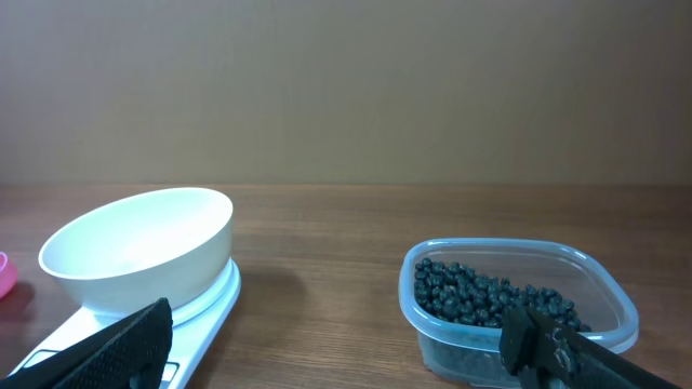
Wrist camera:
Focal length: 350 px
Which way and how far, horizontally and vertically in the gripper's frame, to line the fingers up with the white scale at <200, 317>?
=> 13.3 cm left, then 16.9 cm down.
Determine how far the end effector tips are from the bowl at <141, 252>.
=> 37.3 cm.
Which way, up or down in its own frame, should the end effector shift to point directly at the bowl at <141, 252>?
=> Down.
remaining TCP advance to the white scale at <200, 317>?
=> 17.5 cm.
